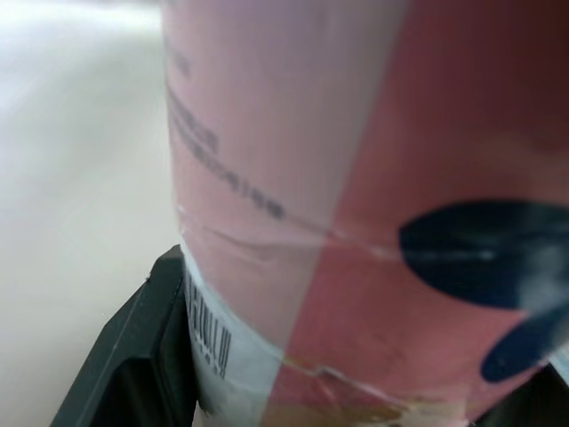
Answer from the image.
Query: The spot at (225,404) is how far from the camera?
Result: Roughly 6.4 cm
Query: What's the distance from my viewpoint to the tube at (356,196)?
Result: Roughly 5.1 cm
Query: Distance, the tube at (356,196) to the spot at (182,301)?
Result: Roughly 3.8 cm
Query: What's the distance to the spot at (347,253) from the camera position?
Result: Roughly 5.3 cm
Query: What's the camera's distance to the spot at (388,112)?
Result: Roughly 4.8 cm
